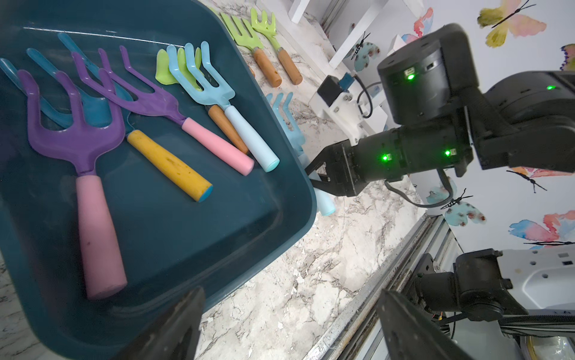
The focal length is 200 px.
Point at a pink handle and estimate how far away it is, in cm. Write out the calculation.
Pixel: (104, 275)
Edges: (89, 175), (108, 296)
Span in pixels = √((108 - 89)² + (296 - 175)²) = 122 px
True span ≈ 10.4 cm
Depth = focal length · true span / span in pixels = 200 · 10.4 / 122 = 17.0 cm
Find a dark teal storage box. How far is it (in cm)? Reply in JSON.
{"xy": [188, 244], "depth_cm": 22.5}
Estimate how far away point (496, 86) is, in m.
0.177
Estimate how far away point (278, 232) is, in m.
0.263
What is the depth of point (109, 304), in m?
0.172
